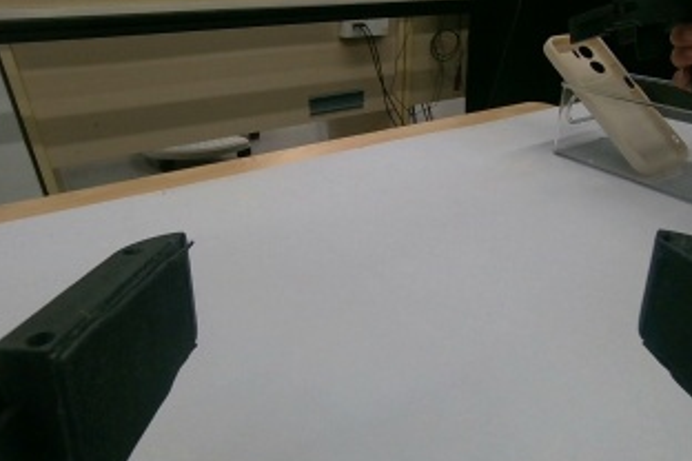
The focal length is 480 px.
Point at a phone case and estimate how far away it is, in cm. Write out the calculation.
Pixel: (646, 138)
Opposite edges: (562, 36), (672, 172)
Apparent size = √((672 − 562)² + (172 − 36)²) = 175 px
Real size ≈ 17.6 cm
Depth = focal length × real size ÷ apparent size = 480 × 17.6 ÷ 175 = 48.3 cm
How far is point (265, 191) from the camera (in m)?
0.423
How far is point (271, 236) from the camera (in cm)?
35.2
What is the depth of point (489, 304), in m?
0.277
